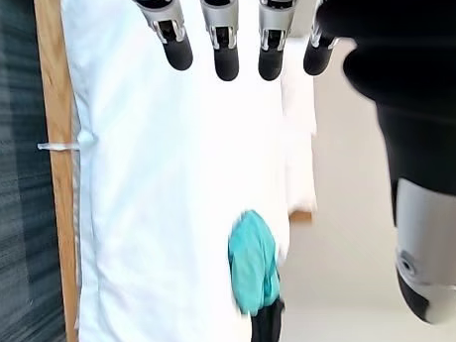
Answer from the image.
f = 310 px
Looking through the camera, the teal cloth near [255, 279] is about 636 mm away.
